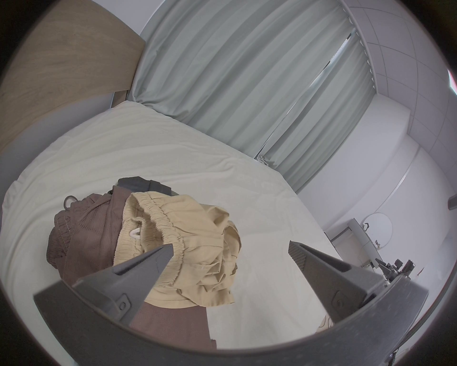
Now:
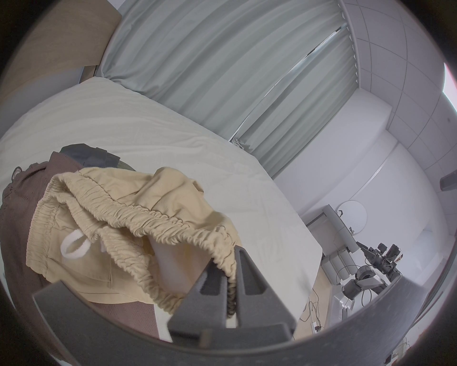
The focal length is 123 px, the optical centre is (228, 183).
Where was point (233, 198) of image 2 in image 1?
[262, 218]
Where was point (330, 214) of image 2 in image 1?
[355, 229]
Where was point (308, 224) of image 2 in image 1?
[332, 239]
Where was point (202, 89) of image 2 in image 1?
[228, 112]
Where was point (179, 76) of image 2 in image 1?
[206, 100]
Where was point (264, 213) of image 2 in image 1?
[290, 232]
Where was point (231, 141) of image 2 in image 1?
[256, 158]
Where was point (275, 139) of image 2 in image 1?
[299, 153]
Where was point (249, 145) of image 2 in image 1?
[274, 161]
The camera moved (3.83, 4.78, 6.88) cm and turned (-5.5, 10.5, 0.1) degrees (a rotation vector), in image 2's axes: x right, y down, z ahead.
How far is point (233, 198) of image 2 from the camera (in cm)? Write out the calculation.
In image 1: (262, 218)
Lens distortion: small
Without the rotation = (262, 218) rotated by (5.5, -10.5, -0.1) degrees = (238, 205)
Disparity in y = 205 - 198 = 7 px, too small to triangulate
Estimated depth ≈ 53.7 cm
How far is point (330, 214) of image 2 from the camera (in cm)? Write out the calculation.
In image 1: (355, 229)
Lens distortion: too large to triangulate
Estimated depth ≈ 178.4 cm
